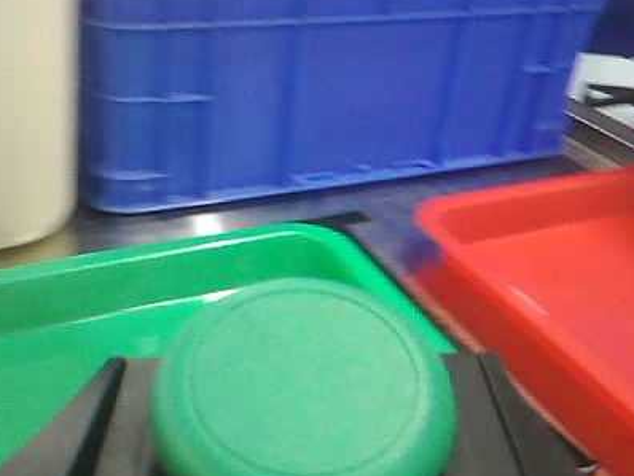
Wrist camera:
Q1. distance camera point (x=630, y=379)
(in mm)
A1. About 439 mm.

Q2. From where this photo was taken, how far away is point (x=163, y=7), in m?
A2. The camera is 0.479 m from point (x=163, y=7).

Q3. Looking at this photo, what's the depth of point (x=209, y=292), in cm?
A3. 47.1 cm or so.

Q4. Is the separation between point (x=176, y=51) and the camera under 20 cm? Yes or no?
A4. no

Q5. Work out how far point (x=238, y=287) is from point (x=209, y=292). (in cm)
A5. My estimate is 1.8 cm.

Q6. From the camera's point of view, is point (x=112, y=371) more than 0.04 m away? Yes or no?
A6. yes

